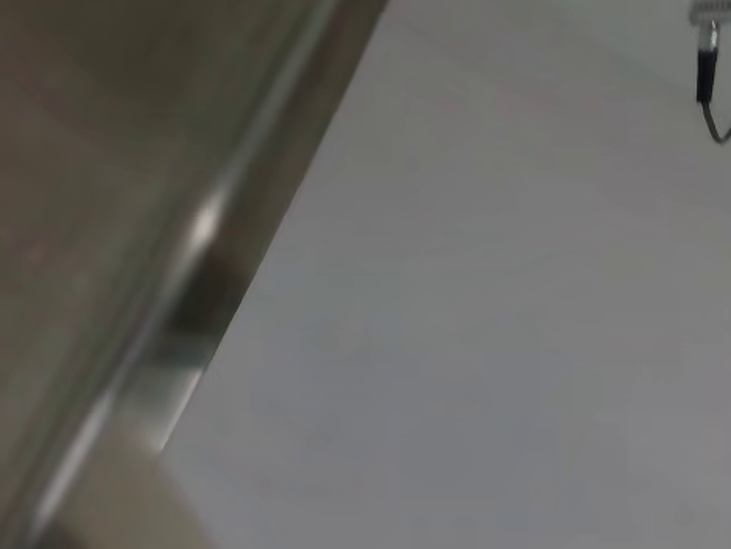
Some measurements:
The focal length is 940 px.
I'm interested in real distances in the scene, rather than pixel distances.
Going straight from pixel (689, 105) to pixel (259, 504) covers 33.0 centimetres.
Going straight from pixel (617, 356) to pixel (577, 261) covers 5.8 centimetres.
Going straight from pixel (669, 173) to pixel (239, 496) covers 29.2 centimetres.
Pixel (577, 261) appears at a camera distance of 50.5 centimetres.
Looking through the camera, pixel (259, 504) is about 45.7 centimetres away.
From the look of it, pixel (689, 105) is 54.5 centimetres from the camera.
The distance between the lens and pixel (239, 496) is 45.9 centimetres.
